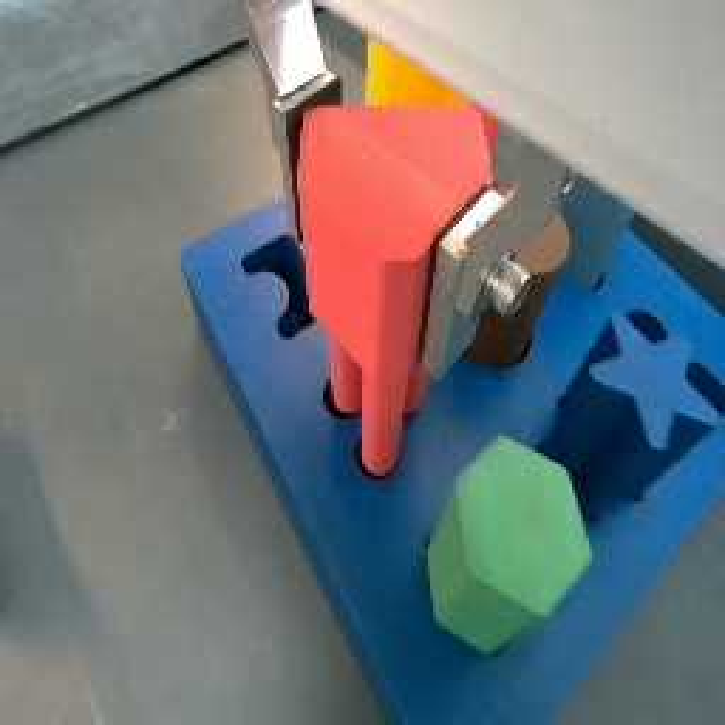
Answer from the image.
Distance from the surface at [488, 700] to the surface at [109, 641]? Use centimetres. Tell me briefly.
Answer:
Looks like 16.7 centimeters.
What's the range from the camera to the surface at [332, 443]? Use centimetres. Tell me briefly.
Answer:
19.4 centimeters.
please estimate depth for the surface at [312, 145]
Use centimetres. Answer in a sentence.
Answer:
The camera is 12.4 centimeters from the surface at [312, 145].
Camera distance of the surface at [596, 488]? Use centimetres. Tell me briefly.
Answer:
17.1 centimeters from the camera.
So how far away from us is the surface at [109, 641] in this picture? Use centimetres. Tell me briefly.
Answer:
Maybe 20.1 centimeters.
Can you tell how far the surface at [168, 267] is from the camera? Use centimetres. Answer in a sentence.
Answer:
That's 30.1 centimeters.
